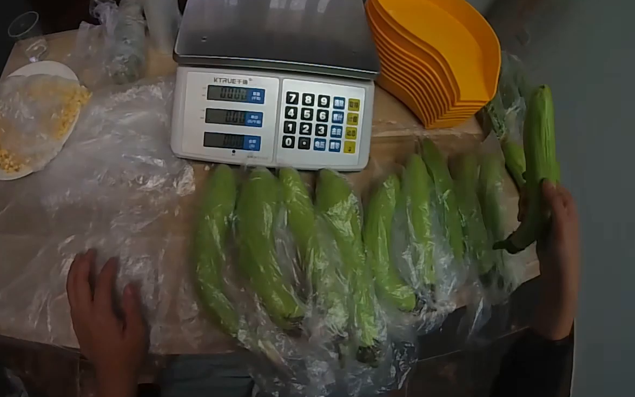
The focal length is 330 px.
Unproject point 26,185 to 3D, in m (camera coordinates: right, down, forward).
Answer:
(-0.441, -0.005, 0.367)

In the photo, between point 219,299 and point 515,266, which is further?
point 515,266

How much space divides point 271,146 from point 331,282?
196 mm

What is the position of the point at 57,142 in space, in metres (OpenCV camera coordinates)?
(-0.375, -0.074, 0.371)

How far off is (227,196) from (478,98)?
1.393 ft

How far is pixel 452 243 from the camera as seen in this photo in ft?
1.556

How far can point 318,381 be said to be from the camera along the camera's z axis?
0.367 meters

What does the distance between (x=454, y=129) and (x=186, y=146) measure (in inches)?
19.22

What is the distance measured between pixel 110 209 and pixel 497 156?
63.4 cm

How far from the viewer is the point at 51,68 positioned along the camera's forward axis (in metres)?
0.418

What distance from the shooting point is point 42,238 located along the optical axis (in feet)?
1.168

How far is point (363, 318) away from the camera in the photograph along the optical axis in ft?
1.316

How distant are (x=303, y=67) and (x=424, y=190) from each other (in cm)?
24.8

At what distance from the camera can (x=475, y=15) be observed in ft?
1.729

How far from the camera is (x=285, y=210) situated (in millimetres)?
427

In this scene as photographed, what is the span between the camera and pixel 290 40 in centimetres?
181.8

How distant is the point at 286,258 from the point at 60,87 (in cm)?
45.2

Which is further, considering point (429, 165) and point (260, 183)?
point (429, 165)

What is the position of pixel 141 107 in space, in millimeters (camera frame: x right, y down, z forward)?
(-262, -135, 436)

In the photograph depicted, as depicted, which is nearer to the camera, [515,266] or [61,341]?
[61,341]

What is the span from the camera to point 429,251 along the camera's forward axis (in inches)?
17.46
